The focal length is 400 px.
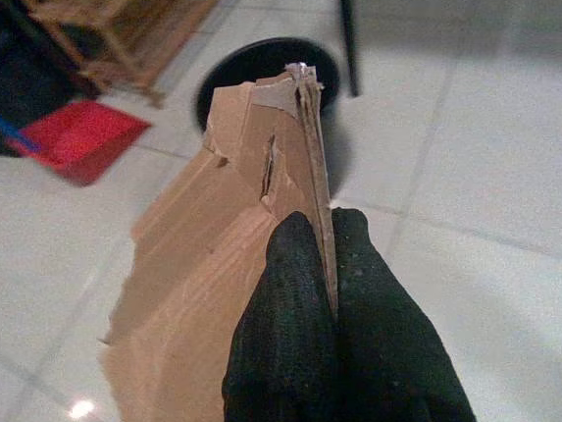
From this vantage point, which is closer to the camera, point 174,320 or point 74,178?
point 174,320

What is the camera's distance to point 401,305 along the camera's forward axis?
0.063 metres

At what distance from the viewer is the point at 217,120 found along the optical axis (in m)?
0.215

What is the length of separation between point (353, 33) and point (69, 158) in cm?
75.5

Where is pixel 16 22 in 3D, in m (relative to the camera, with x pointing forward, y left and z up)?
(0.951, 0.628, 0.449)

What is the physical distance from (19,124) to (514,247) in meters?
1.182

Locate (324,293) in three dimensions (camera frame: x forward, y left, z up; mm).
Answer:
(66, -7, -14)

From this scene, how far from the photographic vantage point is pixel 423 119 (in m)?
0.827

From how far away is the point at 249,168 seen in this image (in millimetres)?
175

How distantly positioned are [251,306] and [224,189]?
0.442ft

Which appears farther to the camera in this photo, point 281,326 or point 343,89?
point 343,89

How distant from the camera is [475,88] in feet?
2.729

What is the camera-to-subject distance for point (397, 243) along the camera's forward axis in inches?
28.28

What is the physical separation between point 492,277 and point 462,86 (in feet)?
1.385

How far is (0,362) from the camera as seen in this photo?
0.810m

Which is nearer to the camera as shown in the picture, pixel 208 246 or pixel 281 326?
pixel 281 326

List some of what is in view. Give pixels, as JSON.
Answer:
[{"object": "bin", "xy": [264, 62]}]

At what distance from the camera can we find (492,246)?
0.671 meters
